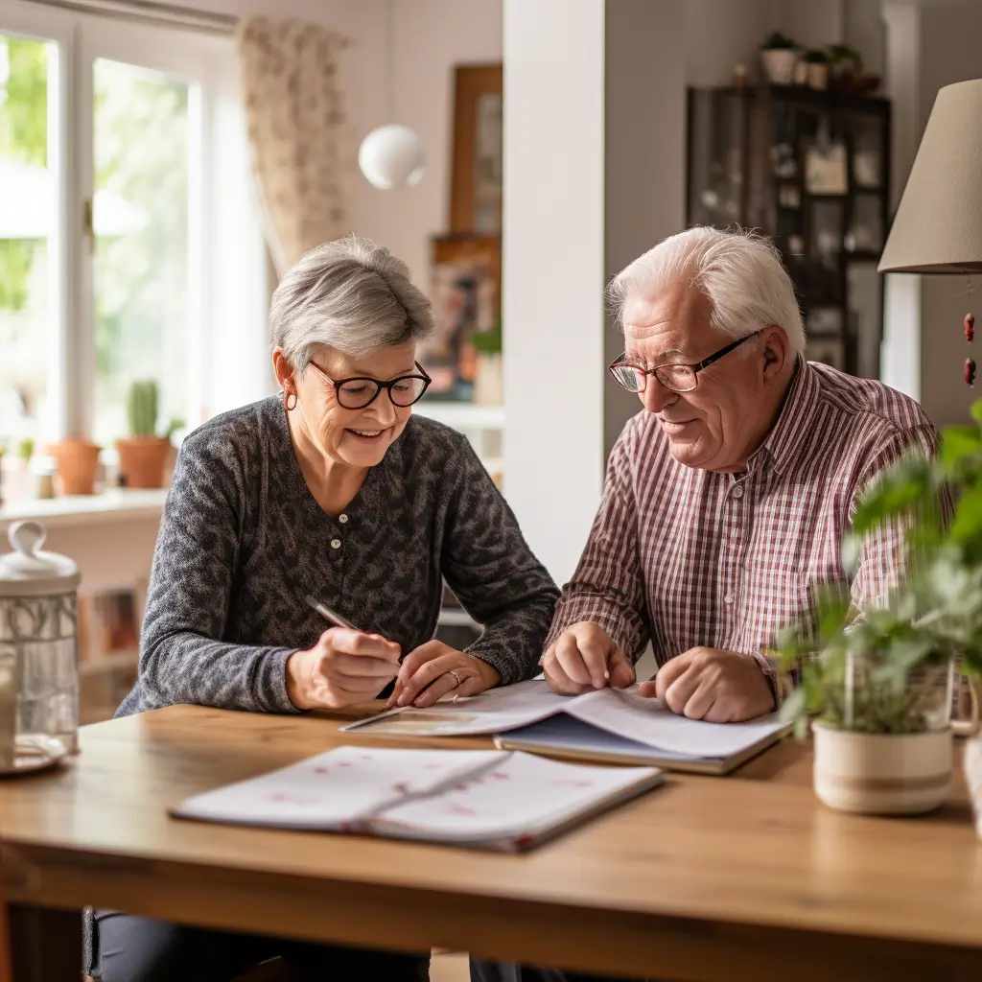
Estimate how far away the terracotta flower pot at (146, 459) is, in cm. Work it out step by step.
Endpoints: (115, 448), (170, 448)
True size ≈ 19.0 cm
Apparent size = 170 − 115 = 55 px
Focal length ≈ 1510 px
Distance = focal length × true size / apparent size = 1510 × 19.0 / 55 = 521.6 cm
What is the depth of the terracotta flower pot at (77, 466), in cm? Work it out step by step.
Endpoints: (74, 437), (74, 495)
True size ≈ 19.0 cm
Apparent size = 495 − 437 = 58 px
Distance = focal length × true size / apparent size = 1510 × 19.0 / 58 = 494.7 cm
